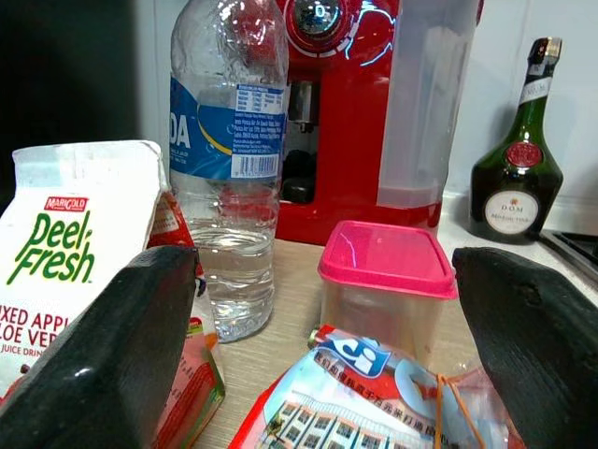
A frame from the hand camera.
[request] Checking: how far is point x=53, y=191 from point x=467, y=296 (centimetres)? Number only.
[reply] 14.0
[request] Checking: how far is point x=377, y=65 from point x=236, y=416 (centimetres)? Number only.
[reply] 31.7
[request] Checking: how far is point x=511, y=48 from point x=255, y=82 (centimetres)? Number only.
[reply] 48.1
